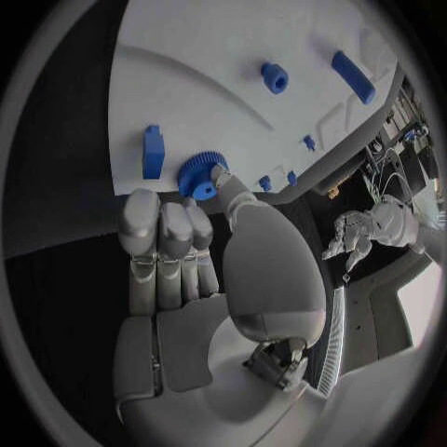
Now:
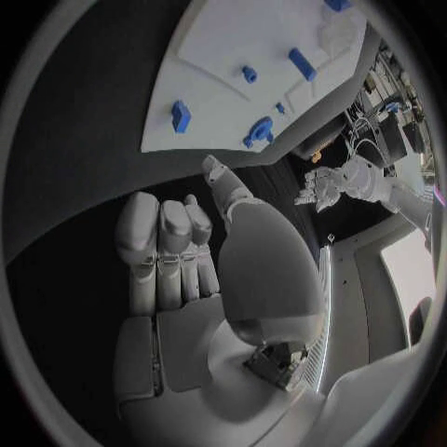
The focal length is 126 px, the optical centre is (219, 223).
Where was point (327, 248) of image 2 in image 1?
[342, 289]
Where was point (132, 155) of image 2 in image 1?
[105, 196]
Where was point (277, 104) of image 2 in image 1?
[306, 138]
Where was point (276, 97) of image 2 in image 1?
[305, 127]
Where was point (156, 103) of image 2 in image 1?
[116, 131]
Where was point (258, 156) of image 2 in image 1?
[275, 197]
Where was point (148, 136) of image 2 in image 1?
[118, 176]
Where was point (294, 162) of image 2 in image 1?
[311, 197]
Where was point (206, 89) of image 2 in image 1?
[197, 105]
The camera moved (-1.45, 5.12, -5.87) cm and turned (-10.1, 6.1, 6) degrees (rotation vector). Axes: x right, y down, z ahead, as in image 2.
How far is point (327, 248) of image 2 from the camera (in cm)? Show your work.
In image 1: (342, 289)
Lens distortion: too large to triangulate
Depth by eye ≈ 224.2 cm
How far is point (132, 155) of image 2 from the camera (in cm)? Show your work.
In image 1: (105, 196)
Lens distortion: too large to triangulate
Depth by eye ≈ 14.7 cm
